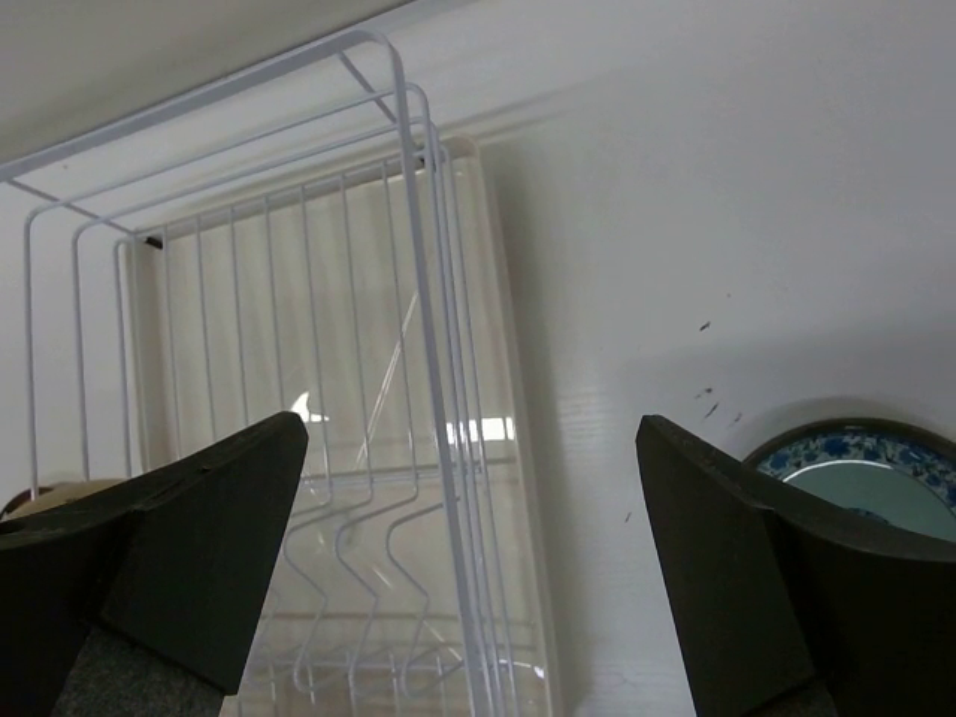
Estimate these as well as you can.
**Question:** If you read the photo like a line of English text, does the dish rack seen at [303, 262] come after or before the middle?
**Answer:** Before.

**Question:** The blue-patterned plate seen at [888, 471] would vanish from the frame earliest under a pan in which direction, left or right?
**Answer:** Left.

